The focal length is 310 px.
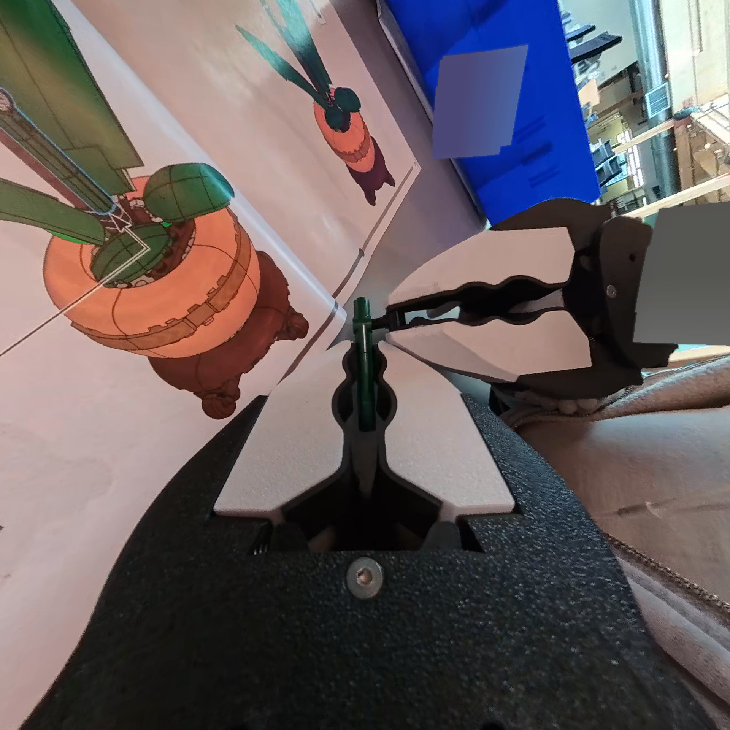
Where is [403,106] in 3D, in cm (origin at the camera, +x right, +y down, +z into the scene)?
(3.4, -22.8, 27.0)

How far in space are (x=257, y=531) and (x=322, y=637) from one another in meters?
0.023

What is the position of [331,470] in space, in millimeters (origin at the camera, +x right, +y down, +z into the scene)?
(-8, 25, 71)

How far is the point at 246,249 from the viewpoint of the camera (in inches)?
4.29

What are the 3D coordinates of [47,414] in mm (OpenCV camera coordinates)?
(-76, 12, 73)

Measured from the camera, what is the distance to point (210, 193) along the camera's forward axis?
103 mm

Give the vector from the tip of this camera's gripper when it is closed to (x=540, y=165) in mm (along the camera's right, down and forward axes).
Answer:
(173, -187, 158)

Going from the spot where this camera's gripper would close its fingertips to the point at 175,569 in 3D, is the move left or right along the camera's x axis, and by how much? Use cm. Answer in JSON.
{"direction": "left", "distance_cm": 3.4}

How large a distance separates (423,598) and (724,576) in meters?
0.200

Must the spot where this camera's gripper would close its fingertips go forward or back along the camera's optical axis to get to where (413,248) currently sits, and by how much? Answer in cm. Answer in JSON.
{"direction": "forward", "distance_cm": 8.8}

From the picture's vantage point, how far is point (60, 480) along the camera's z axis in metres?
0.073

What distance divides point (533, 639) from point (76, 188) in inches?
5.29

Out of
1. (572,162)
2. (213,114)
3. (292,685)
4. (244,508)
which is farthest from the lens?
(572,162)

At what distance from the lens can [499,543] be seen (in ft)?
0.189

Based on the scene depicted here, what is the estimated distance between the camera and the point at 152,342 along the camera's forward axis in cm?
9.0

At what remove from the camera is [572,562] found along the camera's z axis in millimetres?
54

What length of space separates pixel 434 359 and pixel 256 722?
10.3 centimetres

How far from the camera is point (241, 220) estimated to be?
11.0cm

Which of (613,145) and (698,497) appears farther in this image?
(613,145)

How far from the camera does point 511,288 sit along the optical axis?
135 mm

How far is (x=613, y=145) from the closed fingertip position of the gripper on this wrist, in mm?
7106

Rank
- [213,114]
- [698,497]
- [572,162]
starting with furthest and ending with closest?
1. [572,162]
2. [698,497]
3. [213,114]

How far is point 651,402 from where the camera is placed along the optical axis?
0.734ft

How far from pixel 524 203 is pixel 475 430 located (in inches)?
13.65

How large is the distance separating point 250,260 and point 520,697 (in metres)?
0.123

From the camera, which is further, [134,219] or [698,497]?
[698,497]
